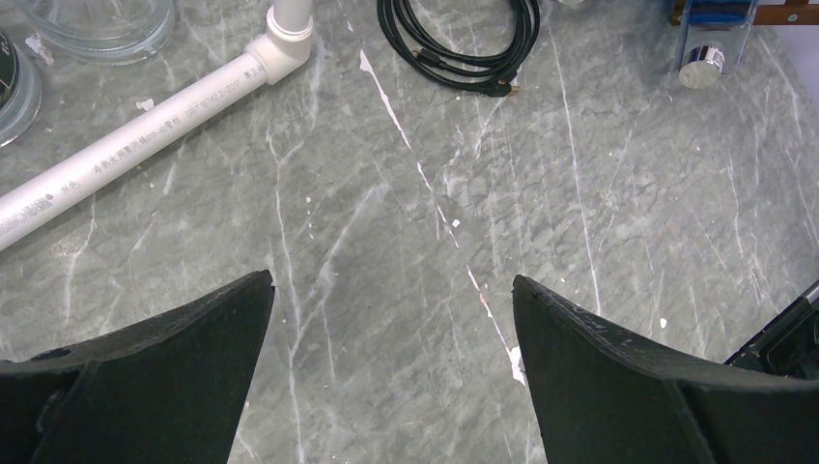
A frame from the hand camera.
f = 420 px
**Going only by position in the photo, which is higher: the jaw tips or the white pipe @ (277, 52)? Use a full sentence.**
In the photo, the white pipe @ (277, 52) appears higher than the jaw tips.

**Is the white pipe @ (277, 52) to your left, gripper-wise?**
yes

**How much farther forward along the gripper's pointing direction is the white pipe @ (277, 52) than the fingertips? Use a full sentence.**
The gripper's remaining advance to be level with the white pipe @ (277, 52) is 22.3cm.

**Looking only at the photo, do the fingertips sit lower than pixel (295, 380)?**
No.

